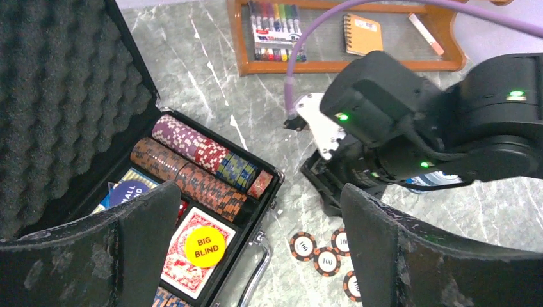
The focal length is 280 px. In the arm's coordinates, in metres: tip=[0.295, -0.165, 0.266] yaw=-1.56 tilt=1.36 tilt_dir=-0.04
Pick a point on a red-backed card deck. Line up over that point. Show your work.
Red-backed card deck: pixel (186, 276)
Spot straight below the gripper: (227, 248)
Gap right in the picture ≈ -0.046 m
Gap up in the picture ≈ -0.034 m
Picture right, in the arm's axes = (cos(yaw), sin(yaw)) = (cos(-1.56), sin(-1.56)) = (0.011, -1.000)
Picture up, in the arm's axes = (-sin(yaw), cos(yaw)) = (1.000, 0.011)
Move = gap right × picture right + gap up × picture up = -0.046 × (0.011, -1.000) + (-0.034) × (1.000, 0.011) = (-0.035, 0.046) m
Goal = tip + move = (0.295, -0.165) + (-0.035, 0.046) = (0.260, -0.119) m
Distance to move = √((-0.035)² + 0.046²) = 0.058 m
Lined up already (within 0.02 m)? 0.058 ≥ 0.02, so no
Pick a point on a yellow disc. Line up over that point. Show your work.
Yellow disc: pixel (206, 242)
Spot straight below the gripper: (227, 248)
Gap right in the picture ≈ -0.027 m
Gap up in the picture ≈ 0.004 m
Picture right, in the arm's axes = (cos(yaw), sin(yaw)) = (cos(-1.56), sin(-1.56)) = (0.011, -1.000)
Picture up, in the arm's axes = (-sin(yaw), cos(yaw)) = (1.000, 0.011)
Move = gap right × picture right + gap up × picture up = -0.027 × (0.011, -1.000) + 0.004 × (1.000, 0.011) = (0.004, 0.027) m
Goal = tip + move = (0.295, -0.165) + (0.004, 0.027) = (0.299, -0.138) m
Distance to move = √(0.004² + 0.027²) = 0.027 m
Lined up already (within 0.02 m)? 0.027 ≥ 0.02, so no
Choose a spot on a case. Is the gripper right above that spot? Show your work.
Case: pixel (80, 97)
Spot straight below the gripper: (227, 248)
Gap right in the picture ≈ -0.175 m
Gap up in the picture ≈ 0.133 m
Picture right, in the arm's axes = (cos(yaw), sin(yaw)) = (cos(-1.56), sin(-1.56)) = (0.011, -1.000)
Picture up, in the arm's axes = (-sin(yaw), cos(yaw)) = (1.000, 0.011)
Move = gap right × picture right + gap up × picture up = -0.175 × (0.011, -1.000) + 0.133 × (1.000, 0.011) = (0.131, 0.176) m
Goal = tip + move = (0.295, -0.165) + (0.131, 0.176) = (0.426, 0.011) m
Distance to move = √(0.131² + 0.176²) = 0.219 m
Lined up (within 0.02 m)? 0.219 ≥ 0.02, so no
